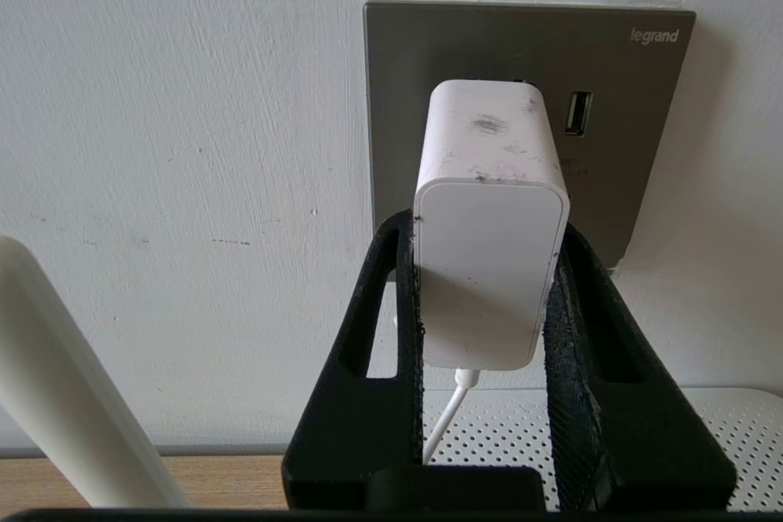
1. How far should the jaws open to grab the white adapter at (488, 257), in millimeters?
30
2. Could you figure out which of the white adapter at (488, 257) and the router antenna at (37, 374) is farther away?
white adapter
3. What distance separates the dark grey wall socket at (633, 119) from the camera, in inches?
5.9
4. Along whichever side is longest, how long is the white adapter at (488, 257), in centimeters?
7.5
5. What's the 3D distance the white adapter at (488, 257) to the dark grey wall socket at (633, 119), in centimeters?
7.6
